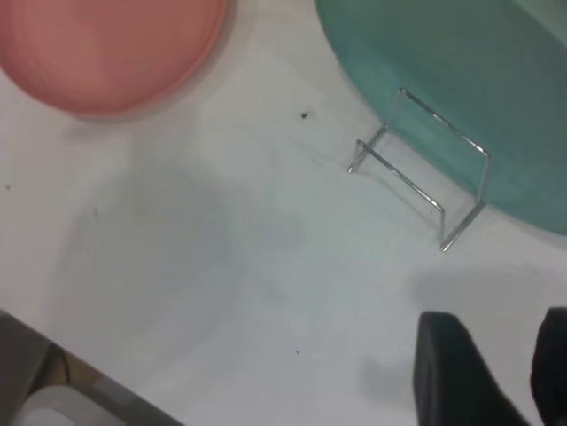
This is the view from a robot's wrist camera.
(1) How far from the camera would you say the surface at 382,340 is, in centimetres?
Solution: Its depth is about 36.9cm.
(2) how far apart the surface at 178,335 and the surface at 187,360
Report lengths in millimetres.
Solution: The distance is about 20mm.
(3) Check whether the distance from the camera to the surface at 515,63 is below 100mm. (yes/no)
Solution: no
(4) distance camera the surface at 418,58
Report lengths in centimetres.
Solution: Somewhere near 31.8cm.
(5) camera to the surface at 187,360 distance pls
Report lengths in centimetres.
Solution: That's 39.6cm.
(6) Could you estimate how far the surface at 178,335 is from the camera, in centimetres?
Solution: About 40.1cm from the camera.
